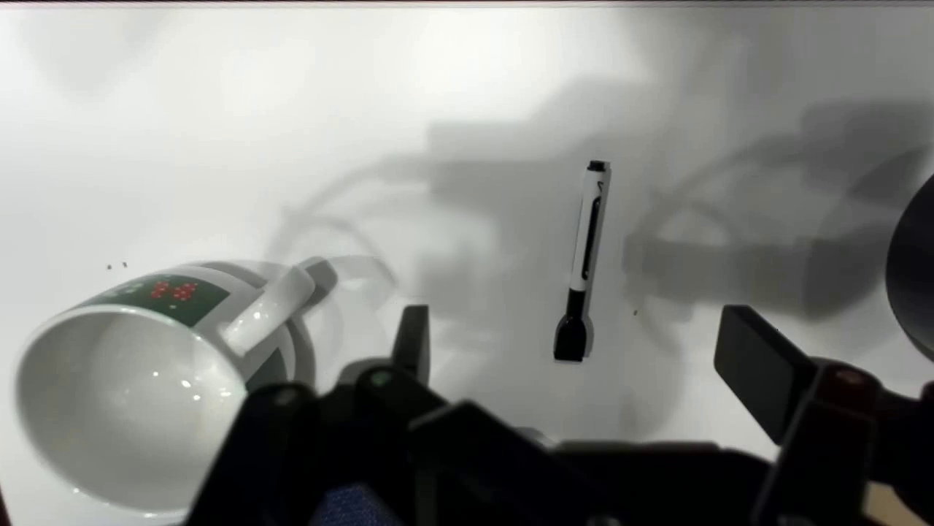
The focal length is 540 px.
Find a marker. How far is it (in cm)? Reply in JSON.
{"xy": [572, 326], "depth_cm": 32.6}
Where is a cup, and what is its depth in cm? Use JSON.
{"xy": [144, 364], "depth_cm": 32.2}
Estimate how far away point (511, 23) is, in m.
0.28
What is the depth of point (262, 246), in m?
0.33
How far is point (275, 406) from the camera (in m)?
0.10
